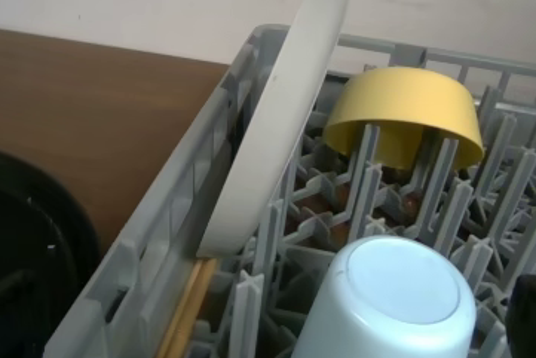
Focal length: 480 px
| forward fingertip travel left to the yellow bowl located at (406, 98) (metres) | 0.226 |
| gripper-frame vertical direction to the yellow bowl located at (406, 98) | down |
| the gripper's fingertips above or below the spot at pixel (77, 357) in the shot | above |
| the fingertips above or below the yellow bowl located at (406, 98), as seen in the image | below |
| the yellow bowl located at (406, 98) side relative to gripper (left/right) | right |
